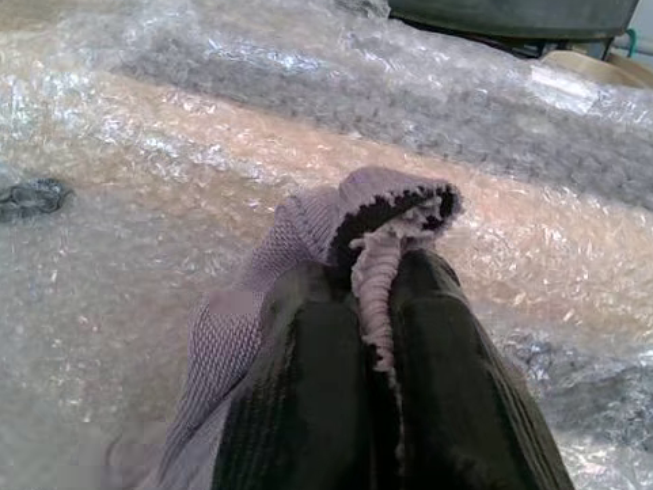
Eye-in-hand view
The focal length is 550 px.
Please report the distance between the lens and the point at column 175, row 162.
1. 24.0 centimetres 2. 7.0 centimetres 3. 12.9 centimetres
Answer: 1
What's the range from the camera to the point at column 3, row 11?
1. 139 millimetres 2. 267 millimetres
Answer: 2
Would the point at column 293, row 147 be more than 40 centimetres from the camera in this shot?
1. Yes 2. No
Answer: 2
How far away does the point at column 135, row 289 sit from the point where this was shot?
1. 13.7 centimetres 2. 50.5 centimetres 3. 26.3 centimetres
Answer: 3
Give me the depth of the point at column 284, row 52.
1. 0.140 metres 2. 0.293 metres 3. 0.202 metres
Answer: 2
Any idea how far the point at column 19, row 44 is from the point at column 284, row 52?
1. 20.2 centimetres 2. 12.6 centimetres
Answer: 2
